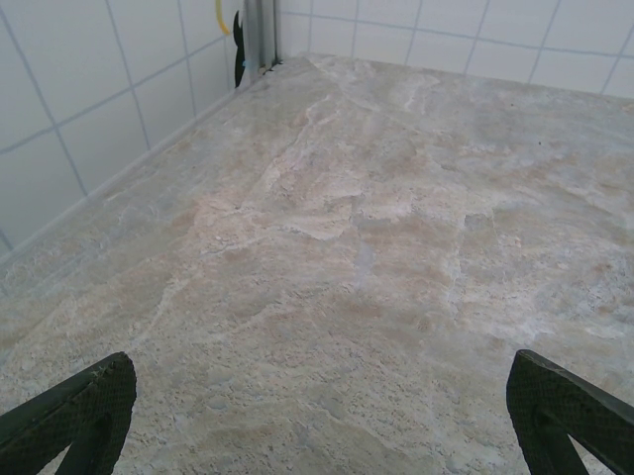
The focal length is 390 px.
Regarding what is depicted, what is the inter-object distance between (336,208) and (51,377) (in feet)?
0.568

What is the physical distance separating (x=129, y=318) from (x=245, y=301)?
0.181ft

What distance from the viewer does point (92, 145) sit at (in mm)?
318

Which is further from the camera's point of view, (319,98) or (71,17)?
(319,98)

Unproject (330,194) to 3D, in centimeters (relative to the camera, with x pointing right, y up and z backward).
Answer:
(1.0, 3.1, -26.6)

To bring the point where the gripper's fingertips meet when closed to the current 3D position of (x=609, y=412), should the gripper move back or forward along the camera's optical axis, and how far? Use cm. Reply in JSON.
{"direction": "back", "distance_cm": 3.2}

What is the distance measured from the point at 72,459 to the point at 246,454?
0.073 metres

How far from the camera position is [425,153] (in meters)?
0.311

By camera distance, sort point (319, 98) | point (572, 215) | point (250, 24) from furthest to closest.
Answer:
1. point (250, 24)
2. point (319, 98)
3. point (572, 215)

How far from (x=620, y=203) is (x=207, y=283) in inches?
11.02

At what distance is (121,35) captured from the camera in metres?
0.318

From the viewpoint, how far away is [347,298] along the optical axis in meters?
0.197

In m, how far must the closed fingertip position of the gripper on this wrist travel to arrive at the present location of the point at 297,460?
0.065

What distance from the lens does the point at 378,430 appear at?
14.8 cm

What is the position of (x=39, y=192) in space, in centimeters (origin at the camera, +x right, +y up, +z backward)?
(-20.4, 3.5, -28.3)

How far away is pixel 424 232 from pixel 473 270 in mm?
38

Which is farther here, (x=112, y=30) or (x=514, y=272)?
(x=112, y=30)

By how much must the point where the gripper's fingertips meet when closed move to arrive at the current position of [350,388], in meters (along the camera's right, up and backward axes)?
(0.013, -0.029, -0.065)

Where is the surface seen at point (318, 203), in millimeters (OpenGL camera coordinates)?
(2, 24, -257)

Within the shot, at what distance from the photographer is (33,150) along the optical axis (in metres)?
0.272

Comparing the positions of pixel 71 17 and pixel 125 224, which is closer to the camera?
pixel 125 224

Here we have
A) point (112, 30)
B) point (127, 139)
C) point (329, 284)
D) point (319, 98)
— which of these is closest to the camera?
point (329, 284)

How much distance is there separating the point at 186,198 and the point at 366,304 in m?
0.141

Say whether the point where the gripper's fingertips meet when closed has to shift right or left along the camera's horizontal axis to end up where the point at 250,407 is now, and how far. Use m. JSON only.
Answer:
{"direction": "left", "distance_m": 0.027}

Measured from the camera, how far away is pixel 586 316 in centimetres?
19.2

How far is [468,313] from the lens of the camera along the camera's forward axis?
0.192 meters

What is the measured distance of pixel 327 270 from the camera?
0.692ft
